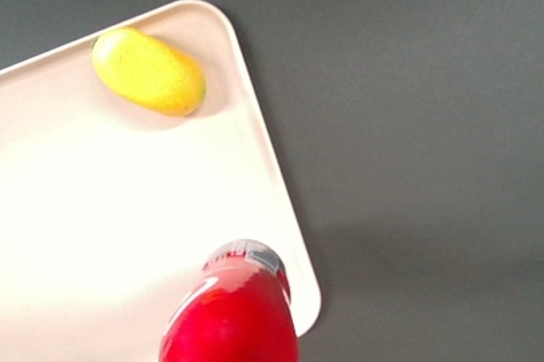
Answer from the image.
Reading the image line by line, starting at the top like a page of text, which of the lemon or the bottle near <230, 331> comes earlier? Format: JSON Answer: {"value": "the lemon"}
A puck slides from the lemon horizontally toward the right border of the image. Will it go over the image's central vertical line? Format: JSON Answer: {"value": "yes"}
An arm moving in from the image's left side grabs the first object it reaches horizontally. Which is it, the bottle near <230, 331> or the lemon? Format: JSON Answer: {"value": "the lemon"}
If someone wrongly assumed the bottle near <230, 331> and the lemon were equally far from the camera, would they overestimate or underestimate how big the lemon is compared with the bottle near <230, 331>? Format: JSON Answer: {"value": "underestimate"}
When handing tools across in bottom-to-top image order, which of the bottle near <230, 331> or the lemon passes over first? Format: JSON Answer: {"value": "the bottle"}
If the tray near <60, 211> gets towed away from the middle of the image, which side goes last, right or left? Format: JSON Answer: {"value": "right"}
